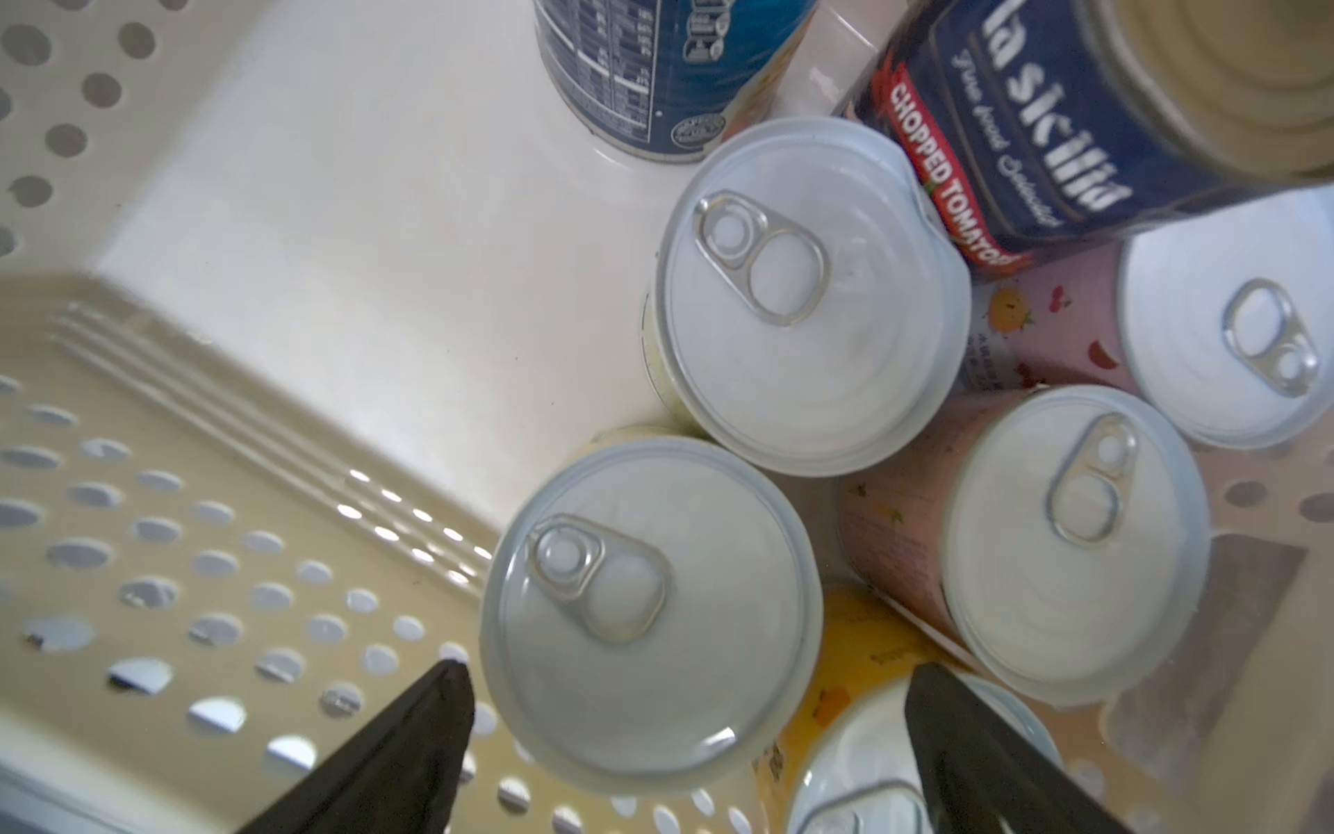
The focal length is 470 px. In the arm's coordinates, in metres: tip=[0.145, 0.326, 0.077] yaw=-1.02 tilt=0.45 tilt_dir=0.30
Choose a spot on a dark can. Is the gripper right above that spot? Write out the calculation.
Dark can: at (664, 71)
Going straight down, the gripper lands at: (679, 679)
Offset right in the image ≈ -0.002 m
Offset up in the image ≈ 0.132 m
Image right, in the arm's axes = (cos(yaw), sin(yaw)) = (cos(-1.02), sin(-1.02)) = (0.523, -0.852)
Image up, in the arm's axes = (-sin(yaw), cos(yaw)) = (0.852, 0.523)
Move = offset right · image right + offset up · image up = -0.002 · (0.523, -0.852) + 0.132 · (0.852, 0.523) = (0.111, 0.071) m
Goal = tip + move = (0.145, 0.326) + (0.111, 0.071) = (0.256, 0.397) m
Distance to move = √(0.111² + 0.071²) = 0.132 m
Lined up (within 0.02 m)? 0.132 ≥ 0.02, so no
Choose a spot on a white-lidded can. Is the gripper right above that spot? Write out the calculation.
White-lidded can: at (808, 308)
Going straight down, the gripper lands at: (679, 679)
Offset right in the image ≈ 0.030 m
Offset up in the image ≈ 0.074 m
Image right, in the arm's axes = (cos(yaw), sin(yaw)) = (cos(-1.02), sin(-1.02)) = (0.523, -0.852)
Image up, in the arm's axes = (-sin(yaw), cos(yaw)) = (0.852, 0.523)
Move = offset right · image right + offset up · image up = 0.030 · (0.523, -0.852) + 0.074 · (0.852, 0.523) = (0.079, 0.013) m
Goal = tip + move = (0.145, 0.326) + (0.079, 0.013) = (0.224, 0.339) m
Distance to move = √(0.079² + 0.013²) = 0.080 m
Lined up (within 0.02 m)? 0.080 ≥ 0.02, so no
